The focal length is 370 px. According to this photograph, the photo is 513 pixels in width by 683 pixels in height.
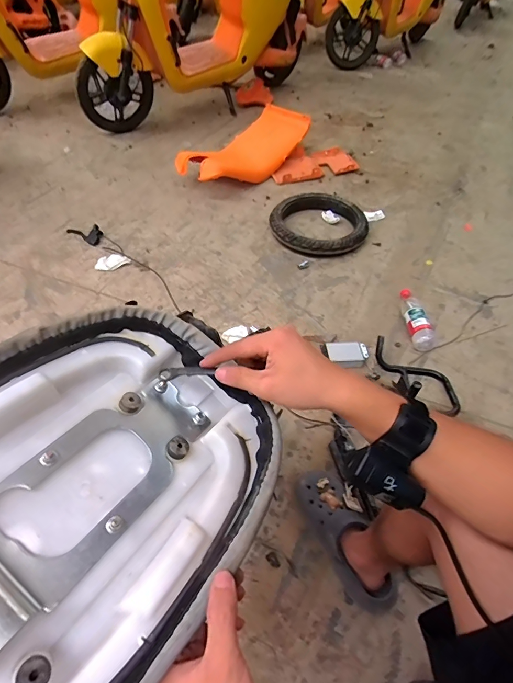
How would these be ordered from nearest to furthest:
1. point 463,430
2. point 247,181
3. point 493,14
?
point 463,430
point 247,181
point 493,14

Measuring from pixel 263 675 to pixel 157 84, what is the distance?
238.2 cm

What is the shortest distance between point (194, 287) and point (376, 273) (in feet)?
2.023

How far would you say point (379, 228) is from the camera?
1.365m

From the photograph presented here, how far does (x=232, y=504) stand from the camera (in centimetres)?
35.1

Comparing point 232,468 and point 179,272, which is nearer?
point 232,468

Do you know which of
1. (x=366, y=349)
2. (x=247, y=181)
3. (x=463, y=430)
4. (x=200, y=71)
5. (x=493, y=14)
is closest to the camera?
(x=463, y=430)

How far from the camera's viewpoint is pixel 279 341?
35.6cm

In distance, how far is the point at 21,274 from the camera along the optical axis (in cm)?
122.1

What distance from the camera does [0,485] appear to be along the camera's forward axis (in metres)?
0.298

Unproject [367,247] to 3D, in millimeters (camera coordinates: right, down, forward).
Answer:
(399, -339, 1339)

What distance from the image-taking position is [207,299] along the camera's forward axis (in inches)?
47.12

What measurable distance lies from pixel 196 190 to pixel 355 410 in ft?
4.611

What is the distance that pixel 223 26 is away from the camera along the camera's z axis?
1619 mm

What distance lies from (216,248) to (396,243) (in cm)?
64.2

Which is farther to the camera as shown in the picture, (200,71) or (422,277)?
(200,71)

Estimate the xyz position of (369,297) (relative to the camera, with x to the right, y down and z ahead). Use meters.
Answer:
(0.364, -0.143, 1.203)

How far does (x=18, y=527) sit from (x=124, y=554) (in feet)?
0.277

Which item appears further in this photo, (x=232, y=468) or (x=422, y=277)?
(x=422, y=277)

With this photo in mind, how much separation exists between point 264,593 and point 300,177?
57.52 inches

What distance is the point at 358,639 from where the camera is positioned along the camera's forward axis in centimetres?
66.9

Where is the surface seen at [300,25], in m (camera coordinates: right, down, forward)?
(0.209, -1.490, 1.759)

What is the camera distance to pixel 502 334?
110.5cm
